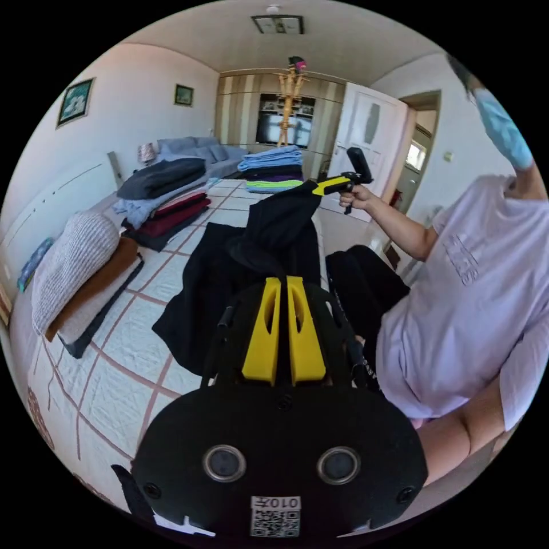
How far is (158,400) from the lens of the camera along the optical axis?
8.90 inches

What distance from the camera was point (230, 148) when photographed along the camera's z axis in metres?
3.273

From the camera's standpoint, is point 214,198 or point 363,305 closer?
point 363,305

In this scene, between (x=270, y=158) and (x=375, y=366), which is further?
(x=270, y=158)

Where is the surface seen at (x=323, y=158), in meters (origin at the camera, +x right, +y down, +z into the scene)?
(1.315, -3.342, 3.552)

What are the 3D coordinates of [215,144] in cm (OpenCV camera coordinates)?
(-151.0, -335.9, 296.3)

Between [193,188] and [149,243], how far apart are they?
0.306m

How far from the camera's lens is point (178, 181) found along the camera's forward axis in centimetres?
49.6

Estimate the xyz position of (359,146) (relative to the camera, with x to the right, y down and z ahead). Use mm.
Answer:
(1370, -2182, 1854)

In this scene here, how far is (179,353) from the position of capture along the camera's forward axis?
0.302 meters

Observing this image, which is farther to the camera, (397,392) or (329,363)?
(397,392)

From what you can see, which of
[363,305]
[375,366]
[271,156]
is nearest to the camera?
[375,366]

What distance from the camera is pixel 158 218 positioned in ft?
1.656

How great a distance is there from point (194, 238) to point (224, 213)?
0.273 metres

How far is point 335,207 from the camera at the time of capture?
2.776 meters

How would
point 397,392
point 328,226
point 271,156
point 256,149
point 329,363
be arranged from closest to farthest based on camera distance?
point 329,363
point 397,392
point 271,156
point 328,226
point 256,149

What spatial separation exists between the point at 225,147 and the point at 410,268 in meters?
4.738

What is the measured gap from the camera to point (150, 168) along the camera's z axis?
48.7 cm

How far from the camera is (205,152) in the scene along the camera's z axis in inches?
104.54

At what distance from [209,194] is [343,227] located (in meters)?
2.279

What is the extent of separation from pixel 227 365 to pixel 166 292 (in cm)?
47.3

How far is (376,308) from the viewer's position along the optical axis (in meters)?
0.516

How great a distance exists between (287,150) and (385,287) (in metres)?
1.075
